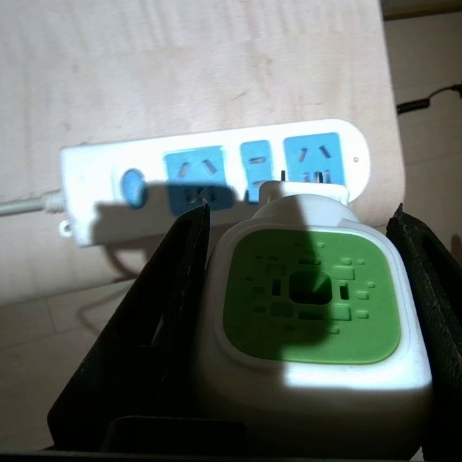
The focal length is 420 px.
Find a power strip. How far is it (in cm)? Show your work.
Pixel: (135, 181)
Edges: (65, 197), (369, 164)
Size in pixels = sqrt((369 - 65)^2 + (197 - 164)^2) = 306 px
Actual size: about 16.9 cm
Distance from the camera = focal length * actual size / size in pixels = 420 * 16.9 / 306 = 23.2 cm
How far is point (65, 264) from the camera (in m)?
0.248
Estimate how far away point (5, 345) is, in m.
0.921
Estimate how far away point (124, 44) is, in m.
0.246
